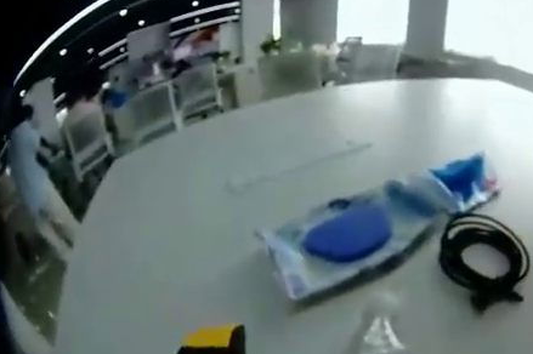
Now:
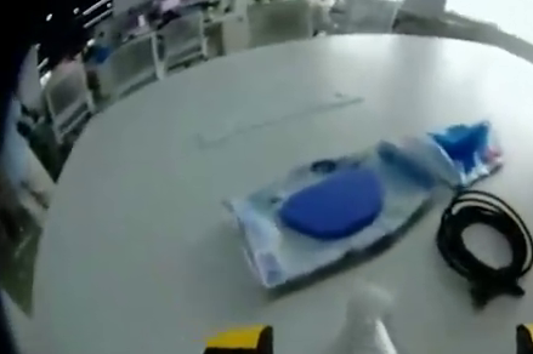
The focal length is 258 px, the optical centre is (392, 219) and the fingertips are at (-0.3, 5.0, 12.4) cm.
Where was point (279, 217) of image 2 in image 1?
[302, 245]
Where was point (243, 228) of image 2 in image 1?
[272, 254]
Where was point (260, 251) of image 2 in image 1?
[287, 271]
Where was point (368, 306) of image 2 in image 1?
[378, 308]
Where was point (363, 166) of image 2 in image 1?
[373, 202]
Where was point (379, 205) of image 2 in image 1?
[387, 232]
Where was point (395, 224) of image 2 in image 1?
[401, 247]
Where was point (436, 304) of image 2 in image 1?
[440, 312]
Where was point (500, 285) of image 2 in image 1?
[499, 293]
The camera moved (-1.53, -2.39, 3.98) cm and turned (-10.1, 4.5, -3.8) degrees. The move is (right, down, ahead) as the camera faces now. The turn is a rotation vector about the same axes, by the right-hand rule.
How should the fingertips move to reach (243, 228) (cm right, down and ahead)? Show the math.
Same point in image 1: (272, 254)
Lens distortion: large, but it mostly cancels out here
Without the rotation = (272, 254) rotated by (10.1, -4.5, 3.8) degrees = (246, 200)
Shift in y = 200 - 228 = -28 px
Pixels from centre = 200 - 219 = -19 px
Depth = (focal length * move down - pixels from centre * move ahead) / shift = (258 * (-2.39) - (-19) * 3.98) / (-28) = (-616.62 - (-75.62)) / (-28) = -541 / (-28) = 19.3 cm
Right of the camera ~ -12.6 cm
Down from the camera ~ 0.8 cm
Offset = (right, down, depth) - fingertips = (-12.6, 0.8, 19.3) - (-0.3, 5.0, 12.4) = (-12.3, -4.2, 6.9) cm
Would closing now pinch that exact spot? no
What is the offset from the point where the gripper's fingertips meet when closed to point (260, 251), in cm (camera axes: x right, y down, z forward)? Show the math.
Same point in image 1: (287, 271)
Lens distortion: large, but it mostly cancels out here
Without the rotation = (287, 271) rotated by (10.1, -4.5, 3.8) degrees = (263, 218)
Shift in y = 218 - 251 = -33 px
Pixels from centre = 218 - 219 = -1 px
Depth = (focal length * move down - pixels from centre * move ahead) / shift = (258 * (-2.39) - (-1) * 3.98) / (-33) = (-616.62 - (-3.98)) / (-33) = -612.64 / (-33) = 18.6 cm
Right of the camera ~ -10.5 cm
Down from the camera ~ 2.6 cm
Offset = (right, down, depth) - fingertips = (-10.5, 2.6, 18.6) - (-0.3, 5.0, 12.4) = (-10.2, -2.4, 6.2) cm
Would closing now pinch that exact spot? no
